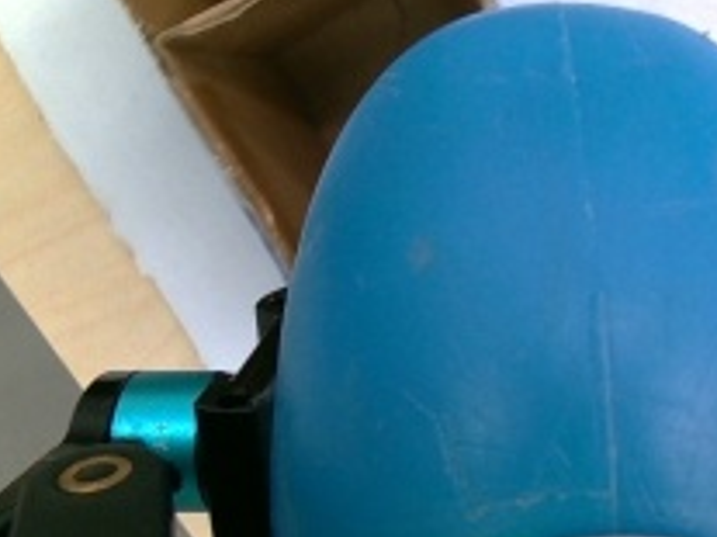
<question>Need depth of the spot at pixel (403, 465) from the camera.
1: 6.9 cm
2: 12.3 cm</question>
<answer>1</answer>
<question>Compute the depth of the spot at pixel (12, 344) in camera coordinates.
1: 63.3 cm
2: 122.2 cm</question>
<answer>2</answer>
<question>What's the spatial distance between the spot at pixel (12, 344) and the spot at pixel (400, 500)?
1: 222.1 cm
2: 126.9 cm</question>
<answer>2</answer>
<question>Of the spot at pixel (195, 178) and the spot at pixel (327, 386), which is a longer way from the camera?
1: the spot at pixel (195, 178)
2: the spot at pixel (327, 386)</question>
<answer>1</answer>
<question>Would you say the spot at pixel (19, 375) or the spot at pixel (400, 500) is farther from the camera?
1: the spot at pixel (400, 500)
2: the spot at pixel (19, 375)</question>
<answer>2</answer>
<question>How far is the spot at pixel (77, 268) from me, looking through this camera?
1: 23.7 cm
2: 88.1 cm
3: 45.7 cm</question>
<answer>3</answer>
